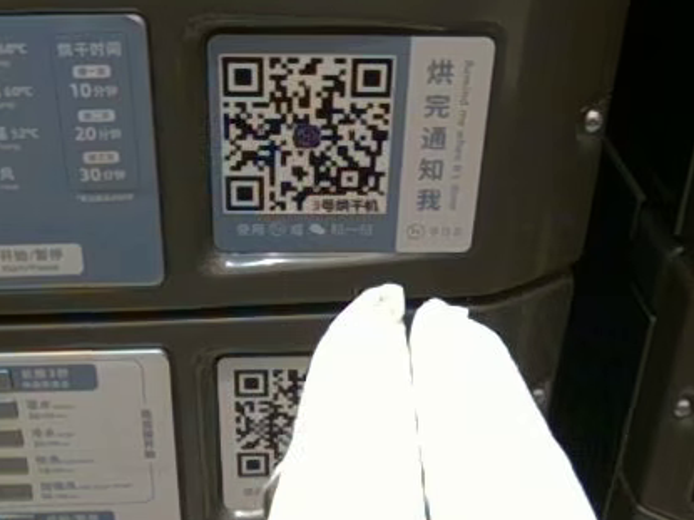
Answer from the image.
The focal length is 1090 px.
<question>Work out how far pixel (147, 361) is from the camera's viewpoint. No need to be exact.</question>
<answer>44 cm</answer>
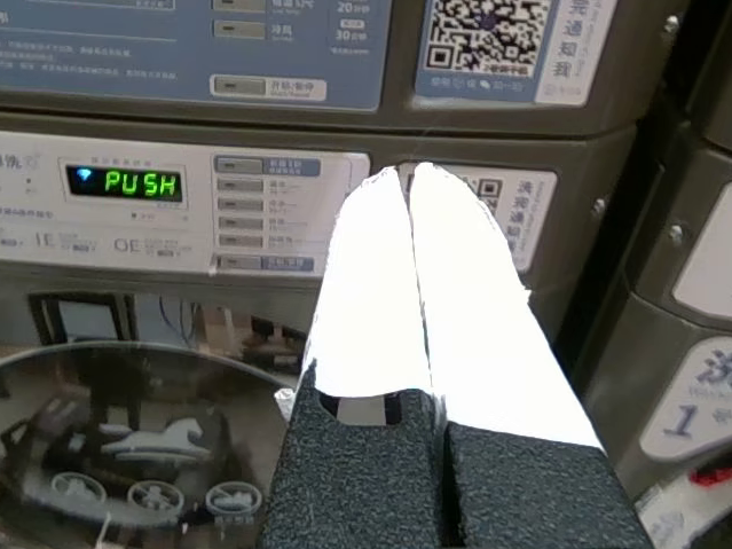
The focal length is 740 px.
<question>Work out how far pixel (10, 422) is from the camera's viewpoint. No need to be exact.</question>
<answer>65 cm</answer>
